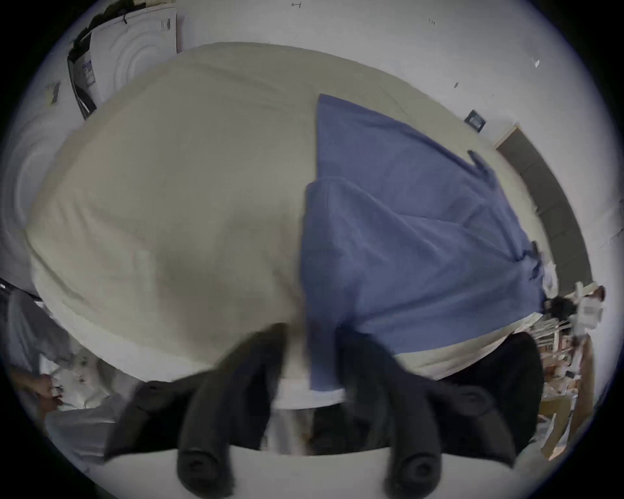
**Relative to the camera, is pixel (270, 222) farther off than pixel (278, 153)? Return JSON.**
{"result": false}

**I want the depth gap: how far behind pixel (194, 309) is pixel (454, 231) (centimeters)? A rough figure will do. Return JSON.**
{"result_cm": 9}

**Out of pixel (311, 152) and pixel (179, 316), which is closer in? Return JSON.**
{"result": "pixel (179, 316)"}

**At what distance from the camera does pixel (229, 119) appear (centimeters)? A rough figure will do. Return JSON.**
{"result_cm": 18}

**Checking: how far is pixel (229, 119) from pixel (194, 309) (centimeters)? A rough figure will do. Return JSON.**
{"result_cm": 22}

